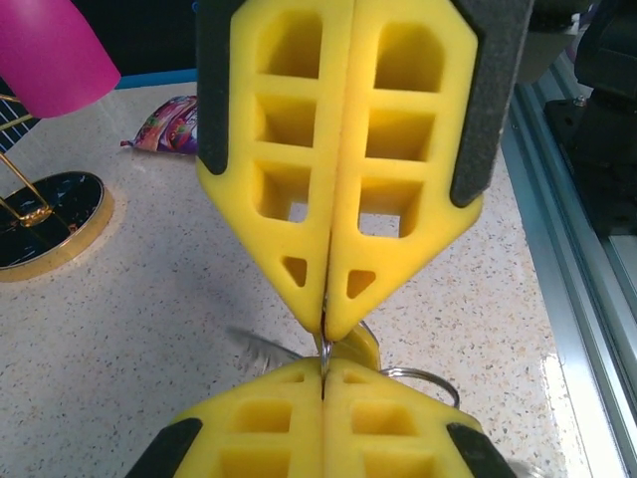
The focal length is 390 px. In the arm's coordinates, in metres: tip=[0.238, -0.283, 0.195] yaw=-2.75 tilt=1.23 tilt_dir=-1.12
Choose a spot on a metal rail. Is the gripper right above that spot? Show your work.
Metal rail: at (567, 249)
Going straight down, the gripper lands at: (323, 380)
Gap right in the picture ≈ 0.178 m
Gap up in the picture ≈ 0.183 m
Picture right, in the arm's axes = (cos(yaw), sin(yaw)) = (cos(-2.75), sin(-2.75)) = (-0.924, -0.382)
Picture up, in the arm's axes = (-sin(yaw), cos(yaw)) = (0.382, -0.924)
Move = gap right * picture right + gap up * picture up = 0.178 * (-0.924, -0.382) + 0.183 * (0.382, -0.924) = (-0.095, -0.237) m
Goal = tip + move = (0.238, -0.283) + (-0.095, -0.237) = (0.143, -0.520) m
Distance to move = sqrt((-0.095)^2 + (-0.237)^2) = 0.255 m
Lined up (within 0.02 m)? 0.255 >= 0.02, so no
